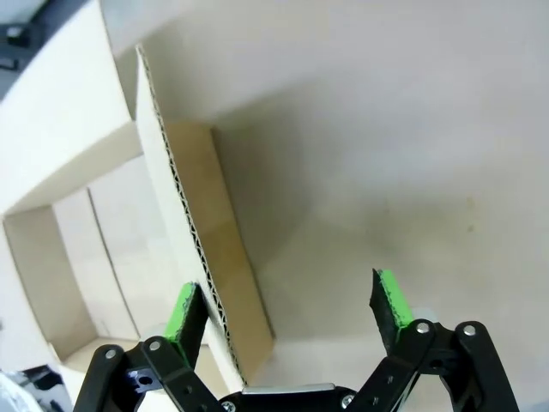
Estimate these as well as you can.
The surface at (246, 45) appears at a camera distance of 0.281 meters.
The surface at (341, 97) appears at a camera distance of 0.263 meters.
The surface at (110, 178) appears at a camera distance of 0.374 meters.
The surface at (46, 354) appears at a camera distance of 0.365 meters.
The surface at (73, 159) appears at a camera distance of 0.251 meters.
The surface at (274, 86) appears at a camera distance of 0.282 meters.
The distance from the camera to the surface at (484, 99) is 0.218 meters.
